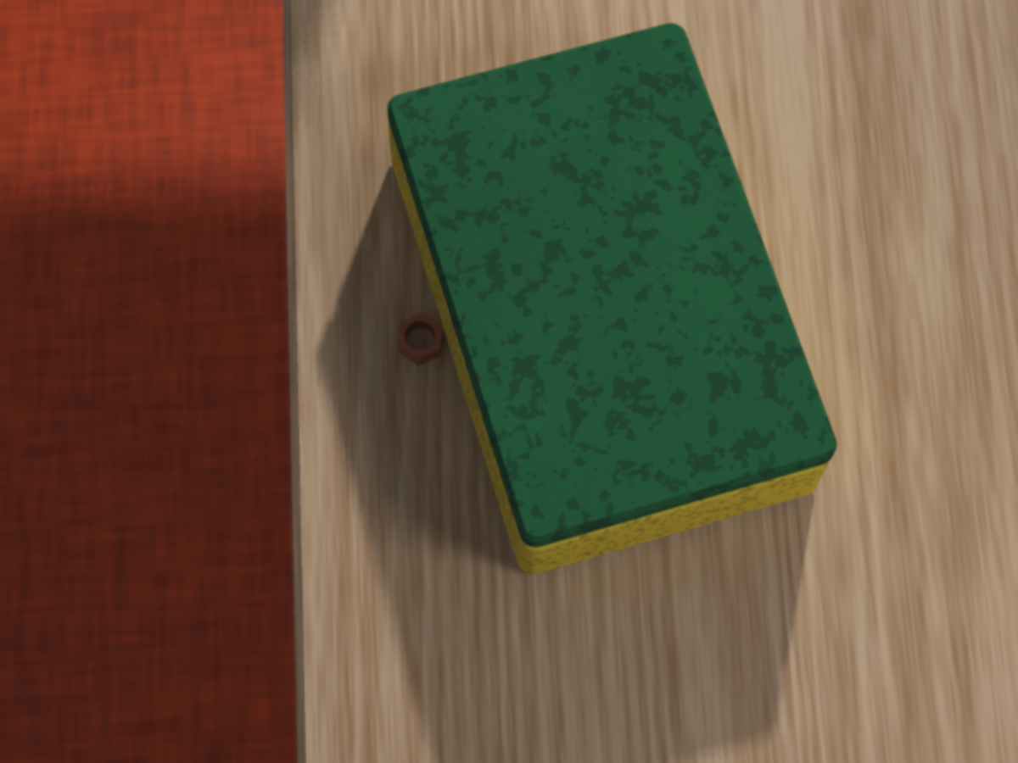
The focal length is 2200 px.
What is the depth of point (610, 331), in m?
0.464
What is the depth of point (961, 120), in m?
0.515
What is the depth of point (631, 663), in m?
0.471
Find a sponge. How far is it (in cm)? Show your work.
Pixel: (606, 297)
Opposite edges: (537, 57), (685, 530)
Span in pixels = sqrt((685 - 537)**2 + (530 - 57)**2) = 496 px
Real span ~ 10.9 cm
Depth = focal length * real span / span in pixels = 2200 * 10.9 / 496 = 48.3 cm
